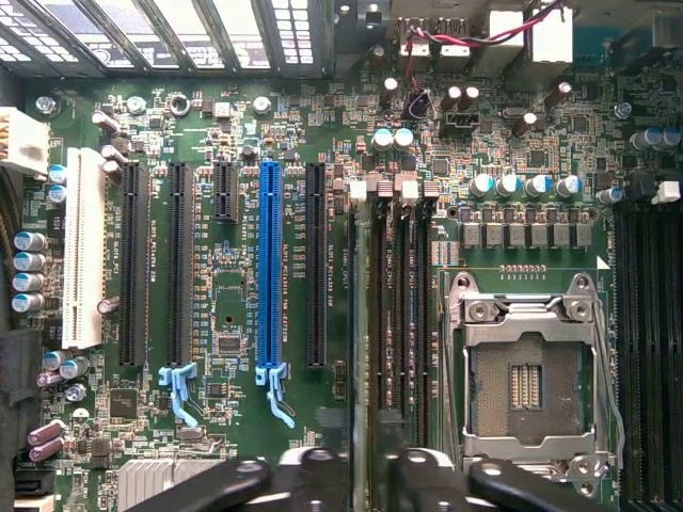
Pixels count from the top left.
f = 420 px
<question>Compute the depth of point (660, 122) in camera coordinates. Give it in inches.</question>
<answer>Depth: 7.9 in.</answer>
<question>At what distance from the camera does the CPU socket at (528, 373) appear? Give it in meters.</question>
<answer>It's 0.192 m away.</answer>
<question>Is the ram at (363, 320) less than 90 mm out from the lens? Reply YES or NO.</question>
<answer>NO</answer>
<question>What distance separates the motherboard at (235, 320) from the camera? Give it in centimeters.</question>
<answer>Depth: 19.3 cm.</answer>
